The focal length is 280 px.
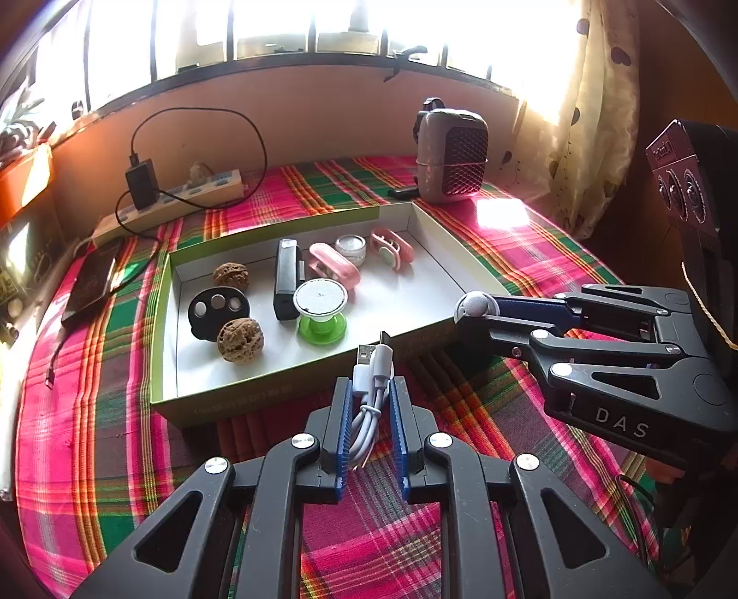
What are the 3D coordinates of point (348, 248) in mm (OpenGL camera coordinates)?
(-17, 55, -236)

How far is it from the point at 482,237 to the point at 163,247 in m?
0.381

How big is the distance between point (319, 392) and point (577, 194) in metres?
0.812

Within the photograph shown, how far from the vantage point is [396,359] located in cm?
17.5

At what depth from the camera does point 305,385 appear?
0.500ft

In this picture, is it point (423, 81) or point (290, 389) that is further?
point (423, 81)

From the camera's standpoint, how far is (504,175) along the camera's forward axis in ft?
2.171

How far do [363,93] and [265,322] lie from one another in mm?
468

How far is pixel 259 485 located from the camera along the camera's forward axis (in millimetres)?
58

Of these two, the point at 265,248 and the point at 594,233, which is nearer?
the point at 265,248

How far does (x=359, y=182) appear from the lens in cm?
40.4

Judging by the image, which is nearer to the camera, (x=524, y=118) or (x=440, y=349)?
(x=440, y=349)

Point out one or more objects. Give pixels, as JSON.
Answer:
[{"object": "dotted curtain", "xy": [586, 120]}, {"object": "phone", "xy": [90, 281]}]

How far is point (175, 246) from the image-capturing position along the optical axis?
0.267m

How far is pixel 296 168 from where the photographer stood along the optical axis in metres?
0.444

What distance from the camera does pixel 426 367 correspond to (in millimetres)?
183

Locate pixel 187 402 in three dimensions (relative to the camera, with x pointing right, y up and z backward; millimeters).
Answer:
(-93, -46, -120)

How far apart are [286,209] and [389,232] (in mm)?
146
